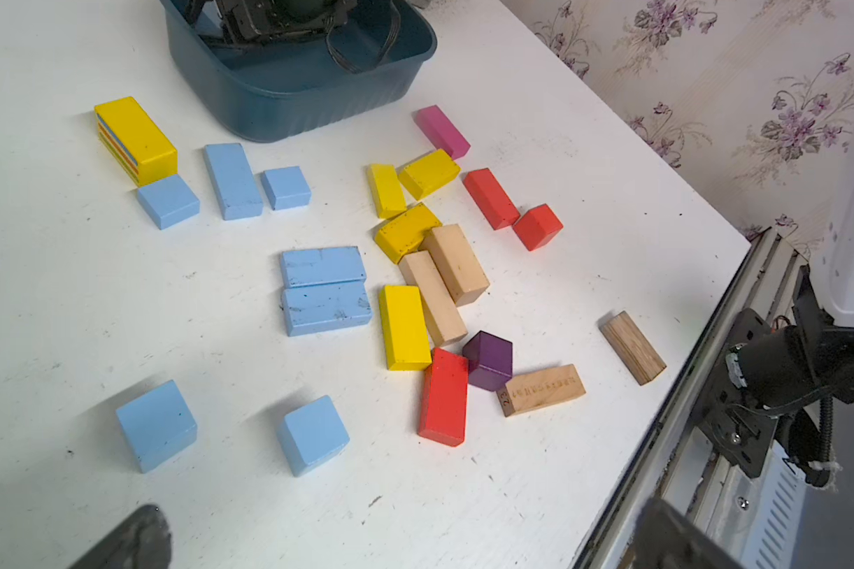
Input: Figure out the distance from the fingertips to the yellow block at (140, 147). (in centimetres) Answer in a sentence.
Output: The Euclidean distance from the gripper fingertips to the yellow block at (140, 147) is 32.3 cm.
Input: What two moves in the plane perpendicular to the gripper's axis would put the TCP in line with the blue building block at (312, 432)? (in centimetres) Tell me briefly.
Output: Move the gripper 5.4 cm left and 12.0 cm down.
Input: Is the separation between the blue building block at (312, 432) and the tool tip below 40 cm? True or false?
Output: true
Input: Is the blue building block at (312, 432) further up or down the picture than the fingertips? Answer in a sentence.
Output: The blue building block at (312, 432) is further up in the picture.
